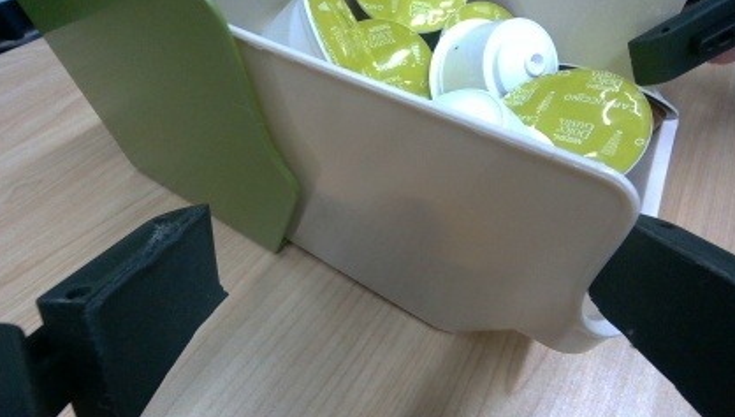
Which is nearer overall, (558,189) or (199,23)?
(558,189)

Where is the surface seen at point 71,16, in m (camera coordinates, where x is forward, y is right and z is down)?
(0.143, -0.112, -0.072)

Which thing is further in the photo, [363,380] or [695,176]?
[695,176]

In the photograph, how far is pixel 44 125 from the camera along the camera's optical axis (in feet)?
0.890

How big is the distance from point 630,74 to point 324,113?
0.504 feet

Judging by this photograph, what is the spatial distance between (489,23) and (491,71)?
2.6cm

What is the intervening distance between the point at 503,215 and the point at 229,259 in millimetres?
151

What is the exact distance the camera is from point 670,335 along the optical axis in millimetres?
68

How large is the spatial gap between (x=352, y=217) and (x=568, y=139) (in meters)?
0.081

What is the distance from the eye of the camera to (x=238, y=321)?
0.174m

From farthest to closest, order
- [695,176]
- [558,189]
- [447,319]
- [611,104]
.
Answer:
[695,176] > [447,319] > [611,104] > [558,189]

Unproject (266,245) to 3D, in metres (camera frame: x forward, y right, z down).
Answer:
(0.192, -0.051, 0.019)

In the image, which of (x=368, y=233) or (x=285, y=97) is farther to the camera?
(x=368, y=233)

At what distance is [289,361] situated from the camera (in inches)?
6.35

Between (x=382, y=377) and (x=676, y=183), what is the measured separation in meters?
0.200

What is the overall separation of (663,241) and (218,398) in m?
0.158

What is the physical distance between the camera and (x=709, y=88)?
271 mm

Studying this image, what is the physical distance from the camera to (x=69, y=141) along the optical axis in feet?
0.850

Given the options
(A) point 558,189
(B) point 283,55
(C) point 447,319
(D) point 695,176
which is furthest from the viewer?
(D) point 695,176

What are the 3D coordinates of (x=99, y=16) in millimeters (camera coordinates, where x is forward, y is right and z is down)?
(131, -93, -66)

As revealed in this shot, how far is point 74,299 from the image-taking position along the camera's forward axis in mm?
53

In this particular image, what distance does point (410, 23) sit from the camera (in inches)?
6.81

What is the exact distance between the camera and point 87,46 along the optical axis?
0.153 meters
